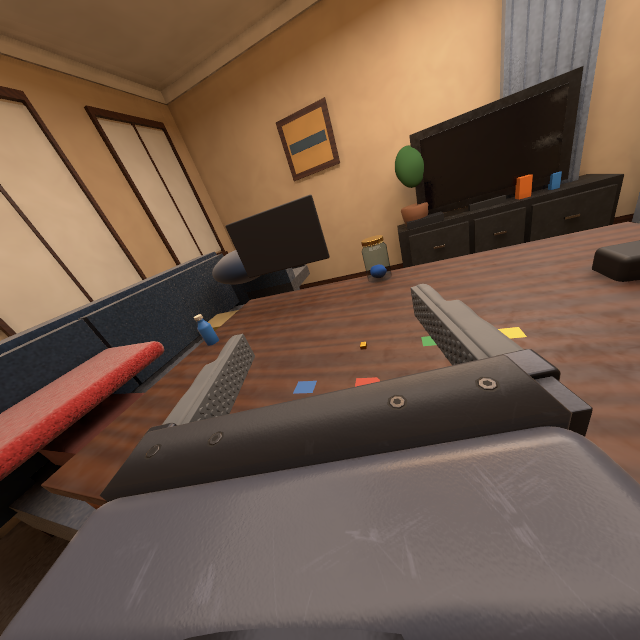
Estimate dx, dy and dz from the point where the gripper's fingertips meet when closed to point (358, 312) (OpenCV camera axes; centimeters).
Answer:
(11.2, -2.5, 55.6)

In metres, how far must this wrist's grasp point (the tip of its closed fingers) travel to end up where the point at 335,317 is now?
0.576

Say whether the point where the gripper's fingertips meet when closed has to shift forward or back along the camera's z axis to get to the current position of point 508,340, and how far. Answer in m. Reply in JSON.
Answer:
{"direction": "back", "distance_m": 0.075}

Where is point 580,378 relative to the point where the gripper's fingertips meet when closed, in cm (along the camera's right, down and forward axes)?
(36.2, 7.9, 17.7)

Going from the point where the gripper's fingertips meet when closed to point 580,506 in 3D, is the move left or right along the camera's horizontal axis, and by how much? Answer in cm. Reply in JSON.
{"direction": "right", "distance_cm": 3.2}

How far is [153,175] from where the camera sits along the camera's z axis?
2.575m

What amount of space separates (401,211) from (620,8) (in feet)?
6.472

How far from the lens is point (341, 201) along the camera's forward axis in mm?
2933

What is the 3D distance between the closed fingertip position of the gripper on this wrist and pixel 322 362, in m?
0.405

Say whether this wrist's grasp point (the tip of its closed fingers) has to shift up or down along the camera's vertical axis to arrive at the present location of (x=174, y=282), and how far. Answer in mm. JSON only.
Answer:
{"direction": "up", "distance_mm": 306}

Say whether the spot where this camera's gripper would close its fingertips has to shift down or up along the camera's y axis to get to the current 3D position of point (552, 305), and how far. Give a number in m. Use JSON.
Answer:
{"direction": "up", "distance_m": 0.032}

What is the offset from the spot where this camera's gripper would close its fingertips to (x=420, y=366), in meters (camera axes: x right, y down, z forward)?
(0.185, 0.084, 0.289)

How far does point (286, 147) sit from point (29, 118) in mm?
2085

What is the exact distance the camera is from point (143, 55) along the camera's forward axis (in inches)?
87.63

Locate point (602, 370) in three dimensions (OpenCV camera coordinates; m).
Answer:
(0.397, 0.071, 0.333)

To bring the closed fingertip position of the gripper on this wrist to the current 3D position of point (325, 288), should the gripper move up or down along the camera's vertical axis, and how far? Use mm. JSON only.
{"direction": "up", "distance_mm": 135}

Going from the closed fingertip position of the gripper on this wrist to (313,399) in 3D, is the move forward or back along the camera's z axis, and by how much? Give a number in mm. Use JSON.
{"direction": "back", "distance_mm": 88}

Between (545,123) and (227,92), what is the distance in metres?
3.133

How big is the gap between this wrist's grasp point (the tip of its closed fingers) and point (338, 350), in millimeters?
424

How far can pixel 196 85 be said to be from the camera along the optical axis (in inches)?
106.31
